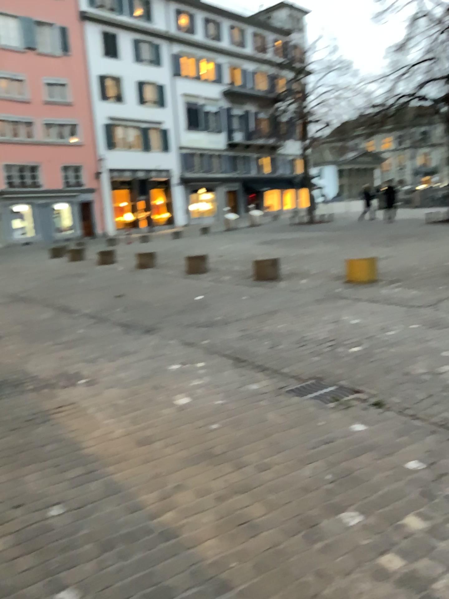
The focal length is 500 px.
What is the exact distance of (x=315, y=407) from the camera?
11.7ft

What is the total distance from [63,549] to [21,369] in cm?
282

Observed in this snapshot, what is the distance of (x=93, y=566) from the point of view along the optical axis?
6.57 ft

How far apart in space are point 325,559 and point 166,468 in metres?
1.10

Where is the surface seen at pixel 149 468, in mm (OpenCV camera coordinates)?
(-415, 983, 2811)

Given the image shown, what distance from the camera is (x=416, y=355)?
4480mm

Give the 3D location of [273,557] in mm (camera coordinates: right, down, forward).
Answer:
(201, 1058, 2006)

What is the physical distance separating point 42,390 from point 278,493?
95.6 inches

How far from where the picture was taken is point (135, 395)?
3.95 meters

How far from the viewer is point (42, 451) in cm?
307

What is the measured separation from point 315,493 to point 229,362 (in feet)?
7.61

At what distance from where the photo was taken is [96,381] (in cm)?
430

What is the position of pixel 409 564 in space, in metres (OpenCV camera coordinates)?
(0.72, 1.05, 1.93)

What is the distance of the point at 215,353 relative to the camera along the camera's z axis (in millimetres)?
4949

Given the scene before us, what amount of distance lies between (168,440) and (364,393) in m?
1.55

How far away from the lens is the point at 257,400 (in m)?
3.77

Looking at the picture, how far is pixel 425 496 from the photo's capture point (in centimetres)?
237
